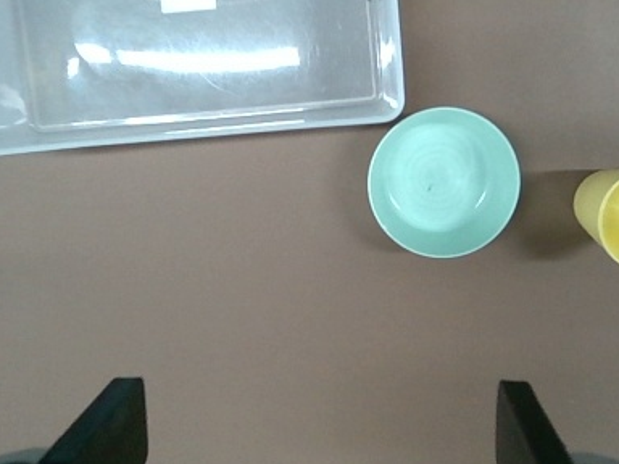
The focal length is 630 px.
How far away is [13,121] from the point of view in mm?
519

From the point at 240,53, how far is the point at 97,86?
12.4 centimetres

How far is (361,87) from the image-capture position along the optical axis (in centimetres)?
51.4

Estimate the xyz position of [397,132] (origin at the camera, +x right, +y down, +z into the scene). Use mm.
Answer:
(72, -81, 499)

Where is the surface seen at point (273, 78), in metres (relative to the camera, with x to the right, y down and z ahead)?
(-0.030, -0.129, 0.518)

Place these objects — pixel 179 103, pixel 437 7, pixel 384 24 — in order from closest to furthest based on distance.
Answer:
1. pixel 384 24
2. pixel 437 7
3. pixel 179 103

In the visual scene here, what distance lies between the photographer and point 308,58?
0.51 meters

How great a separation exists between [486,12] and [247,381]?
0.38 metres

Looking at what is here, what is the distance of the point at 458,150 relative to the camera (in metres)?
0.52

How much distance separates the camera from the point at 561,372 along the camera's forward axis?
0.55 metres

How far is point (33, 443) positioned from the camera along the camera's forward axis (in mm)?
601

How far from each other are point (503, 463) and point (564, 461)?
3.0cm

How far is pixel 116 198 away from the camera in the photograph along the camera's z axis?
0.55 m

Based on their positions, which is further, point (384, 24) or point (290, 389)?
point (290, 389)

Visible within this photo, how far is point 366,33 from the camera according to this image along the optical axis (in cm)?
50.4

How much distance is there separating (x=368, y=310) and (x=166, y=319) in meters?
0.18

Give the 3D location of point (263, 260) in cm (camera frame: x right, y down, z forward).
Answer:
(-3.9, 2.4, 55.1)

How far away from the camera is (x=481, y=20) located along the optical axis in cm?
49.5

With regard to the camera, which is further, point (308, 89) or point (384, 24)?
point (308, 89)

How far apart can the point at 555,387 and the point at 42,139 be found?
48.5 centimetres

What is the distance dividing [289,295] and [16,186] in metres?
0.25

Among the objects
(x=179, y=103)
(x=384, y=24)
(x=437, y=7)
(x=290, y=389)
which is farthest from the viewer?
(x=290, y=389)
